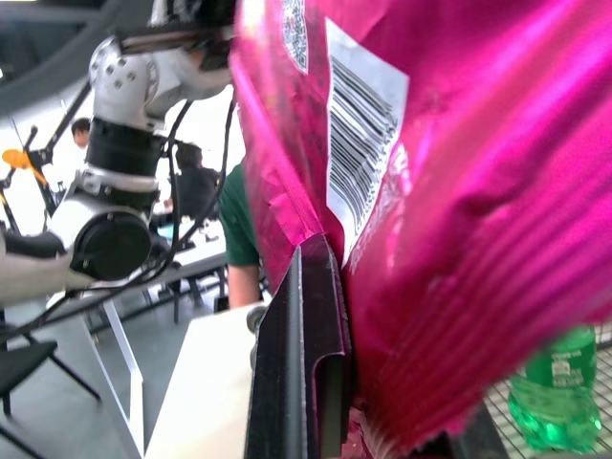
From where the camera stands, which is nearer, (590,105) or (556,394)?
(590,105)

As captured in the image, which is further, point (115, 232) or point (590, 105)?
point (115, 232)

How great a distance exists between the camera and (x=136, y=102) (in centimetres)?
28.7

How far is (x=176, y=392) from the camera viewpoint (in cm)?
48.3

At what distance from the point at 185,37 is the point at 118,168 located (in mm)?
138

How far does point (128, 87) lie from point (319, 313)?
27.8 cm

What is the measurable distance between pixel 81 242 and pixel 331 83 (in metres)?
0.285

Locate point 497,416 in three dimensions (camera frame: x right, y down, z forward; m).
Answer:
(0.174, 0.168, 0.328)

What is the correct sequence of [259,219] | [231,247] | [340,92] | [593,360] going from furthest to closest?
[231,247] → [593,360] → [259,219] → [340,92]

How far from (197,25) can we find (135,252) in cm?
19.1

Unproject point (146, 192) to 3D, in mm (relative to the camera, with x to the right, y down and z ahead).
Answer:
(-130, -29, 320)

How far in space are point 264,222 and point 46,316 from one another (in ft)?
0.973

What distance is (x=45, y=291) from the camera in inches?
11.61

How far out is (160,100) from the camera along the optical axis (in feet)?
0.931

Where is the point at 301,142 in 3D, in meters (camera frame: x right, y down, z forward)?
(0.000, -0.022, 0.097)

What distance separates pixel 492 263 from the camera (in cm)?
5.3

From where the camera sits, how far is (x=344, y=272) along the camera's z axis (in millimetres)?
75

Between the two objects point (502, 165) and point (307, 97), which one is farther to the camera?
point (307, 97)

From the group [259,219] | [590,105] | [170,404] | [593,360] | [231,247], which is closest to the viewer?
[590,105]

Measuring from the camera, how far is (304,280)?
0.072 metres

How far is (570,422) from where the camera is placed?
27.3cm

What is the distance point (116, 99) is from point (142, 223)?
0.099m

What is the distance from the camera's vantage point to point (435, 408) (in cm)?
6.1
